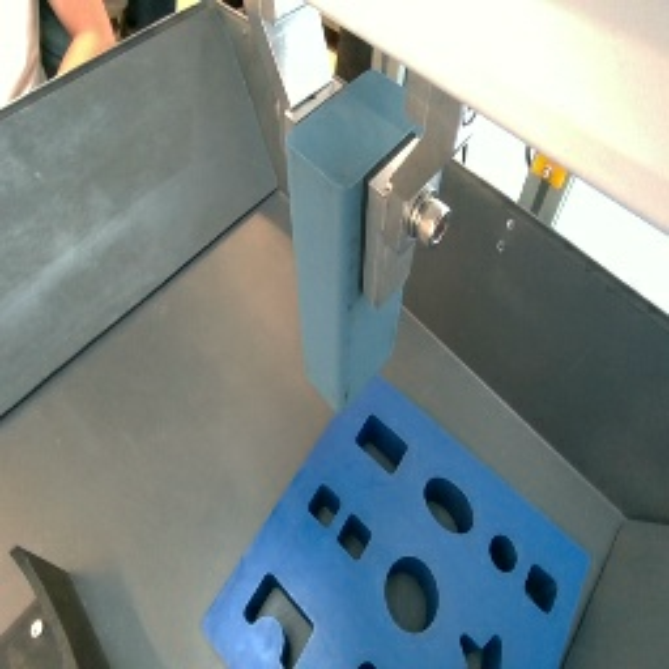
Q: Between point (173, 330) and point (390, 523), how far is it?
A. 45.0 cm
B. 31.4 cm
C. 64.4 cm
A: B
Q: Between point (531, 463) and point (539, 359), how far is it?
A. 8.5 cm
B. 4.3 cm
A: A
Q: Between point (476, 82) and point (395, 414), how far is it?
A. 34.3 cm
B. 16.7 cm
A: A
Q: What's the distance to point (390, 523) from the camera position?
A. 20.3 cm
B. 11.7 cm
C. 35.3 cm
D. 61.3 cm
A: C
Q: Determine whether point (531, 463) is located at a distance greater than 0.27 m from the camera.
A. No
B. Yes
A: B
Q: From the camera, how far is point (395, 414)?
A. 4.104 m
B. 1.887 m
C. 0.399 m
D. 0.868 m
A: C
